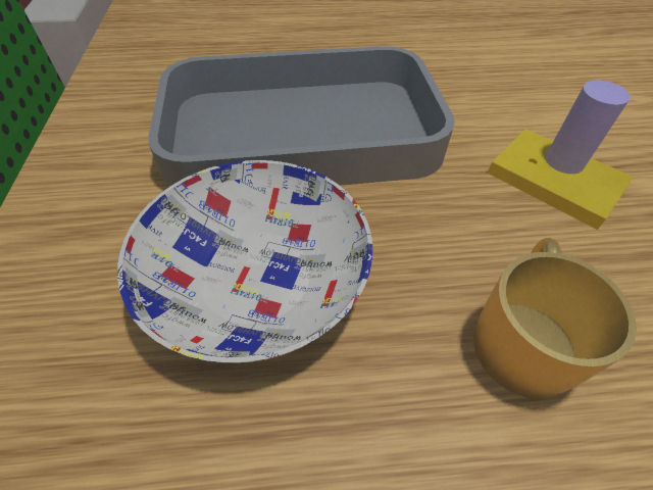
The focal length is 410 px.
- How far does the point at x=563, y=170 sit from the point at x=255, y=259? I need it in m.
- 0.276 meters
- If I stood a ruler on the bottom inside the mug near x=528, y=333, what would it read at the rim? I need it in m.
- 0.053 meters
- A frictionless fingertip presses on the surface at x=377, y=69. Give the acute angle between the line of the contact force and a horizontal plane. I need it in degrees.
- 0 deg
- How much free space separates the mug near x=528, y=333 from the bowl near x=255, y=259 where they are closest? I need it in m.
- 0.073 meters
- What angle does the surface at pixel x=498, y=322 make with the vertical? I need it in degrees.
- 1 deg
